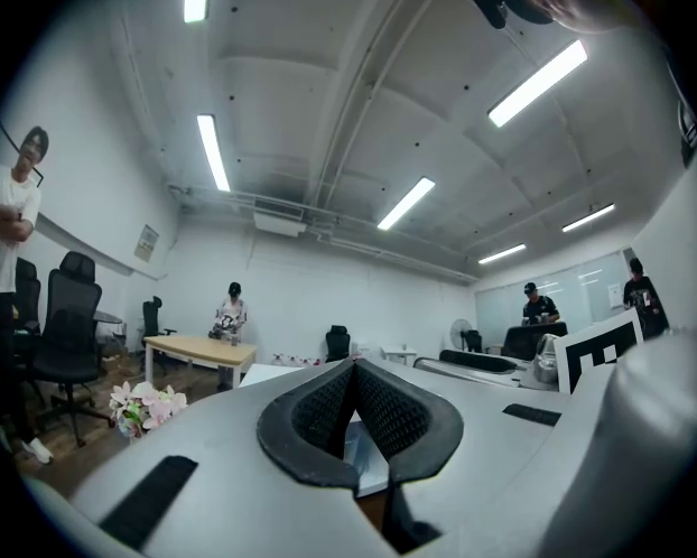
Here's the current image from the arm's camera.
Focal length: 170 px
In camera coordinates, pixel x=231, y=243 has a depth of 3.23 metres.
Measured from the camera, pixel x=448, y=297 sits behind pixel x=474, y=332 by 0.95 metres.
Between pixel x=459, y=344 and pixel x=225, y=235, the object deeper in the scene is pixel x=459, y=344.
